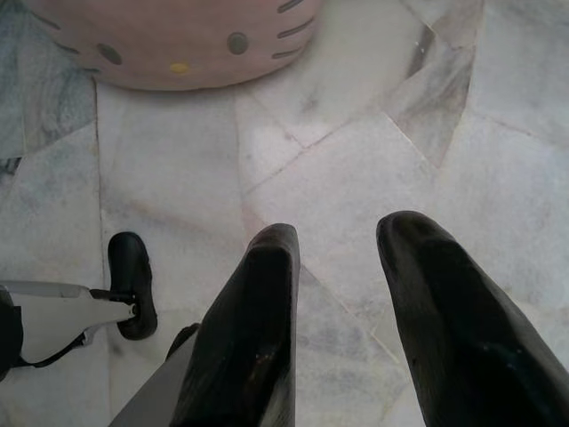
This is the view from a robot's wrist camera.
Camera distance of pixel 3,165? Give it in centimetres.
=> approximately 67.2 centimeters
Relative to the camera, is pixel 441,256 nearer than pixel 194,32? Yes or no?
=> yes
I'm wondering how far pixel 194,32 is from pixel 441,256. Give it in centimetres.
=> approximately 50.6 centimeters
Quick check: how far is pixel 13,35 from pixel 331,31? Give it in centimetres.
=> approximately 59.8 centimeters
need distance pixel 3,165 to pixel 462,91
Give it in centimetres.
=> approximately 86.7 centimeters
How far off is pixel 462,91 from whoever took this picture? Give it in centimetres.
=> approximately 66.0 centimeters
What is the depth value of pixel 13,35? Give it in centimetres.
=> approximately 67.8 centimeters
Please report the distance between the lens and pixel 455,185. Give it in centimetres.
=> approximately 65.4 centimeters
